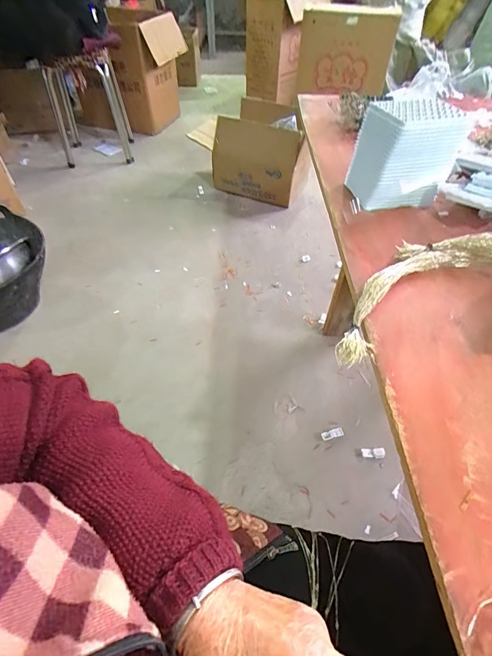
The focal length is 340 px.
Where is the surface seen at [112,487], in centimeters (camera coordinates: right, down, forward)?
(-9.4, 11.2, 24.1)

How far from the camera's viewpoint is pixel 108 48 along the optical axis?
157.6 cm

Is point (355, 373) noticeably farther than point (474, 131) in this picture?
Yes

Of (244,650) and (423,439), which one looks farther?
(423,439)

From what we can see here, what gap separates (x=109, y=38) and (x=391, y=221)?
5.516 feet

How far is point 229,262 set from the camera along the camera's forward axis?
1.345 m

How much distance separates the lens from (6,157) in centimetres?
213.5

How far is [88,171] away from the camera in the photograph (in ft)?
5.769

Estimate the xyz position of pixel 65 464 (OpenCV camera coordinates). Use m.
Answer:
(-0.133, 0.100, 0.252)

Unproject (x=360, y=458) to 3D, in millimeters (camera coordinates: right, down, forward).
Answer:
(281, 320, 842)

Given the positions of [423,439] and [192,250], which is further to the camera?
[192,250]

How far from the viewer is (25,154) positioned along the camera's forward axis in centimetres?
210.2

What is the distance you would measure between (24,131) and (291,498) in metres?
2.586

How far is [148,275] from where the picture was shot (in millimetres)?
1264

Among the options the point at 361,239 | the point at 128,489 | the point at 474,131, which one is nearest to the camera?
the point at 128,489

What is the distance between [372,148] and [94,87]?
6.691 feet

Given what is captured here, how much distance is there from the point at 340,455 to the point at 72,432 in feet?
2.401

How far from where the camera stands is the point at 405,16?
2.014 meters

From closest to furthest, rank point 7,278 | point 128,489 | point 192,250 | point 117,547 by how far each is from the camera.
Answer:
point 117,547, point 128,489, point 7,278, point 192,250

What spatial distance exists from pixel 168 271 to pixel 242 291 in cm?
29.1

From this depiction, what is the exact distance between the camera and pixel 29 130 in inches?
83.92

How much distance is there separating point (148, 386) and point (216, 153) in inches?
41.34

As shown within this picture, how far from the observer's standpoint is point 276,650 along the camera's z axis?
0.618ft
